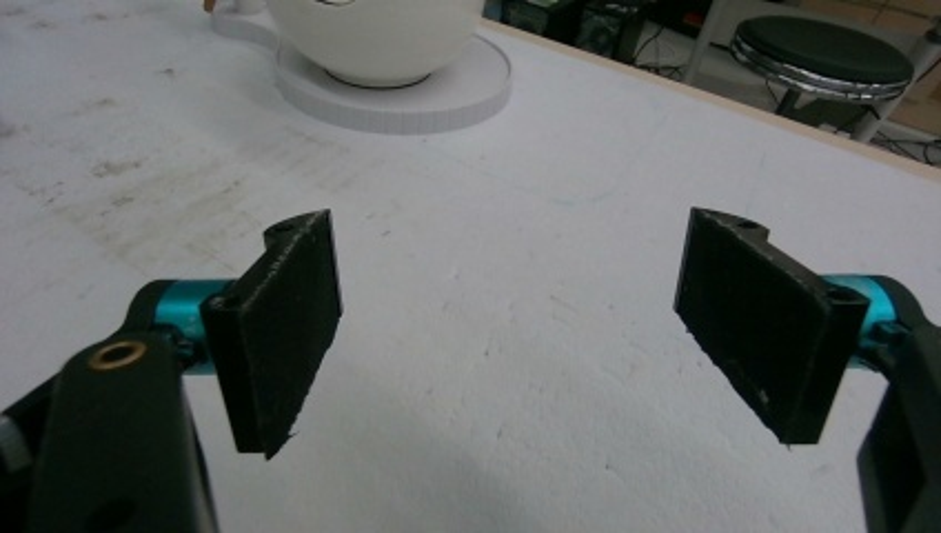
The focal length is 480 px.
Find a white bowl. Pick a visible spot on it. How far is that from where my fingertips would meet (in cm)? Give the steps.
Where the fingertips would meet: pixel (508, 294), depth ≈ 11.2 cm
White bowl: pixel (380, 41), depth ≈ 26.5 cm
Ahead = object depth - fingertip depth = 26.5 - 11.2 = 15.3 cm
Right of the fingertips ≈ -5.8 cm
Down from the fingertips ≈ -13.1 cm
Straight-line distance = √(ahead² + right² + down²) = √(15.3² + (-5.8)² + (-13.1)²) = 21.0 cm
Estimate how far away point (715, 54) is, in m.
2.23
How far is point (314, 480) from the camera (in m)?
0.15
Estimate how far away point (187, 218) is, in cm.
22.3
